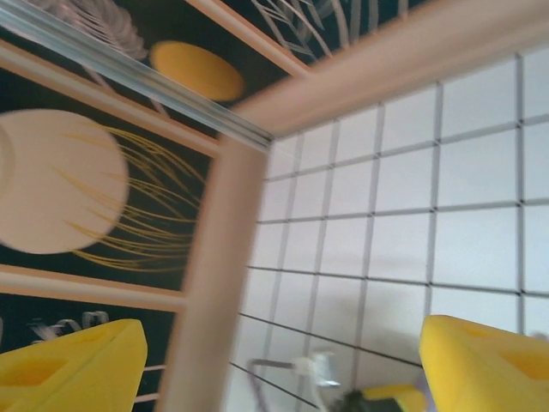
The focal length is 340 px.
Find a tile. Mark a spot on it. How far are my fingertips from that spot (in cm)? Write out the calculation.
Where the fingertips would meet: pixel (281, 334), depth ≈ 9.3 cm
Tile: pixel (475, 242), depth ≈ 40.6 cm
Ahead = object depth − fingertip depth = 40.6 − 9.3 = 31.3 cm
Right of the fingertips ≈ 24.1 cm
Down from the fingertips ≈ 0.5 cm
Distance = √(ahead² + right² + down²) = √(31.3² + 24.1² + 0.5²) = 39.5 cm
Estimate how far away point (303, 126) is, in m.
0.74
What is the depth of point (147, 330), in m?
0.67
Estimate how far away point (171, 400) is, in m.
0.68
